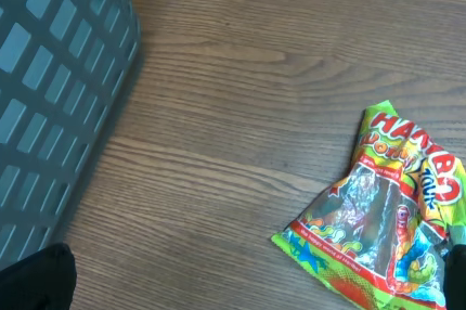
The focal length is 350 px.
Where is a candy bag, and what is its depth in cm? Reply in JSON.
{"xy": [365, 237], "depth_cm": 26.7}
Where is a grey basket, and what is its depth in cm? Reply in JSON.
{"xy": [23, 34], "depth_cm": 19.8}
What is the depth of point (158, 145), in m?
0.344
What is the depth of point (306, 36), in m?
0.366
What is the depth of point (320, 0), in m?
0.379
